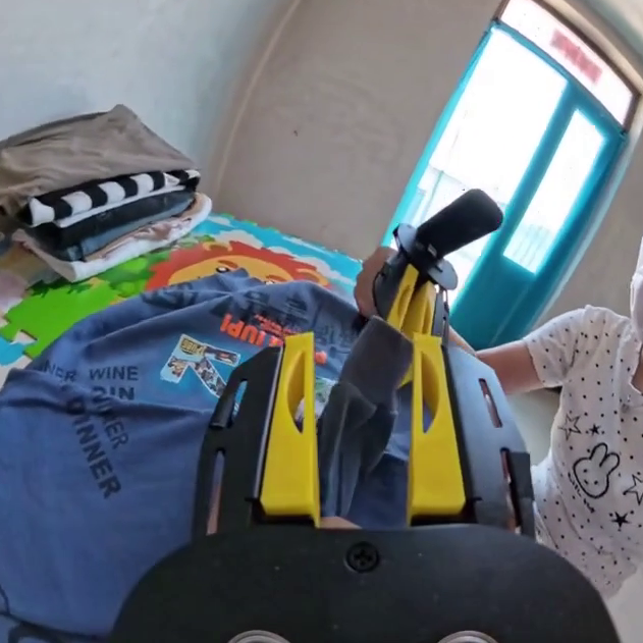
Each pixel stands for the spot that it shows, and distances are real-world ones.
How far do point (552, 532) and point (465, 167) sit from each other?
6.606ft

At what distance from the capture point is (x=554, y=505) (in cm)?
31.2

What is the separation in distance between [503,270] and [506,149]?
95.5cm

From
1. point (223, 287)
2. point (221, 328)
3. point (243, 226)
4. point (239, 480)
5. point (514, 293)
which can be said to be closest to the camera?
point (239, 480)

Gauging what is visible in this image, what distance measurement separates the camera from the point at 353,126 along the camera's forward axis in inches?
58.47

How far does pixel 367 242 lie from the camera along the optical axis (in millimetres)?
1822

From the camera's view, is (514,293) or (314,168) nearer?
(314,168)

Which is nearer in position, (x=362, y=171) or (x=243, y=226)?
(x=243, y=226)

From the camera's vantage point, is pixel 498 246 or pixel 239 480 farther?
pixel 498 246

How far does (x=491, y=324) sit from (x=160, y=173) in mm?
2534

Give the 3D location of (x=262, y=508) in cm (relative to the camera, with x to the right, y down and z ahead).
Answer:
(-1.7, 4.7, 6.3)

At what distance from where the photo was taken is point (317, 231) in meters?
1.811

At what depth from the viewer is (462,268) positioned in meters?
2.035

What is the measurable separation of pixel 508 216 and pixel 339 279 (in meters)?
1.770

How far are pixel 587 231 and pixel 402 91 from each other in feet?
5.887

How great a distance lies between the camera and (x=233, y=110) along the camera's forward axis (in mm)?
1388

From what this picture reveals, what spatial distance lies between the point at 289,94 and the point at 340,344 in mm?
1686

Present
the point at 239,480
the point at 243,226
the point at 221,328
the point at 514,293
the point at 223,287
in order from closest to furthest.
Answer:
the point at 239,480 < the point at 221,328 < the point at 223,287 < the point at 243,226 < the point at 514,293

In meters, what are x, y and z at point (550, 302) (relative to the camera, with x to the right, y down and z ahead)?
(1.899, -0.177, 1.892)

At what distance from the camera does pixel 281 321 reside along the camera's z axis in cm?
46.9

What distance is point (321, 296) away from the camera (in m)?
0.528

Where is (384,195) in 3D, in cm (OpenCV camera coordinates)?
(37.5, -79.5, 166.9)

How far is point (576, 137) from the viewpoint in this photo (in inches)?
51.40
